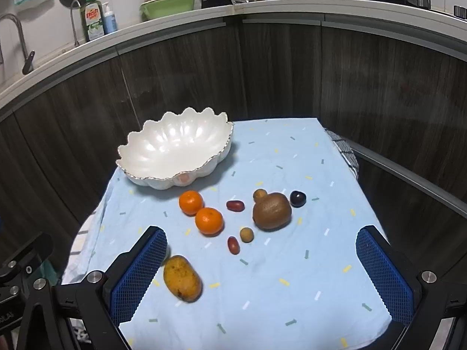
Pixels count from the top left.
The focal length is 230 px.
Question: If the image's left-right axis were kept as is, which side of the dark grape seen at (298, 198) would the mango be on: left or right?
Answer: Left.

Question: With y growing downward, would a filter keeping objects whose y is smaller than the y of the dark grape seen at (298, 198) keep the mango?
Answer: No.

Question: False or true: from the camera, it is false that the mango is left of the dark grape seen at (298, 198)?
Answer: False.

